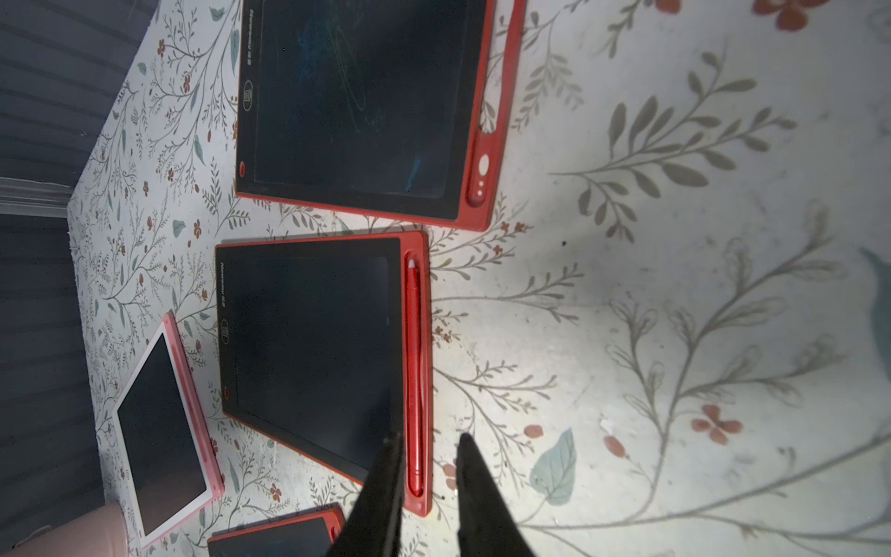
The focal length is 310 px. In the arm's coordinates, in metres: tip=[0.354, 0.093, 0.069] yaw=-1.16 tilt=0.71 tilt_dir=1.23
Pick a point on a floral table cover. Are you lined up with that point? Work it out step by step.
Floral table cover: pixel (663, 308)
Where the gripper would land, going straight down: (433, 451)
Gap right in the image ~ 0.060 m
Gap up in the image ~ 0.039 m
Image right, in the arm's axes = (cos(yaw), sin(yaw)) = (cos(-1.16), sin(-1.16)) = (0.399, -0.917)
Image up, in the arm's axes = (-sin(yaw), cos(yaw)) = (0.917, 0.399)
Move = gap right * image right + gap up * image up = 0.060 * (0.399, -0.917) + 0.039 * (0.917, 0.399) = (0.060, -0.039) m
Target = tip + move = (0.354, 0.093) + (0.060, -0.039) = (0.414, 0.054) m
Length of the move = sqrt(0.060**2 + (-0.039)**2) = 0.072 m
Lined up (within 0.02 m)? 0.072 >= 0.02, so no
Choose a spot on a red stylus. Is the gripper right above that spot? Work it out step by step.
Red stylus: pixel (413, 288)
Where the gripper would land, going straight down: (433, 451)
Gap right in the image ~ -0.047 m
Gap up in the image ~ 0.043 m
Image right, in the arm's axes = (cos(yaw), sin(yaw)) = (cos(-1.16), sin(-1.16)) = (0.399, -0.917)
Image up, in the arm's axes = (-sin(yaw), cos(yaw)) = (0.917, 0.399)
Move = gap right * image right + gap up * image up = -0.047 * (0.399, -0.917) + 0.043 * (0.917, 0.399) = (0.021, 0.060) m
Target = tip + move = (0.354, 0.093) + (0.021, 0.060) = (0.375, 0.153) m
Length of the move = sqrt(0.021**2 + 0.060**2) = 0.064 m
Lined up (within 0.02 m)? 0.064 >= 0.02, so no
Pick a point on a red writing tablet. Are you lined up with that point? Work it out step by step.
Red writing tablet: pixel (323, 304)
Where the gripper would land, going straight down: (433, 451)
Gap right in the image ~ -0.122 m
Gap up in the image ~ 0.031 m
Image right, in the arm's axes = (cos(yaw), sin(yaw)) = (cos(-1.16), sin(-1.16)) = (0.399, -0.917)
Image up, in the arm's axes = (-sin(yaw), cos(yaw)) = (0.917, 0.399)
Move = gap right * image right + gap up * image up = -0.122 * (0.399, -0.917) + 0.031 * (0.917, 0.399) = (-0.020, 0.124) m
Target = tip + move = (0.354, 0.093) + (-0.020, 0.124) = (0.334, 0.217) m
Length of the move = sqrt((-0.020)**2 + 0.124**2) = 0.126 m
Lined up (within 0.02 m)? 0.126 >= 0.02, so no
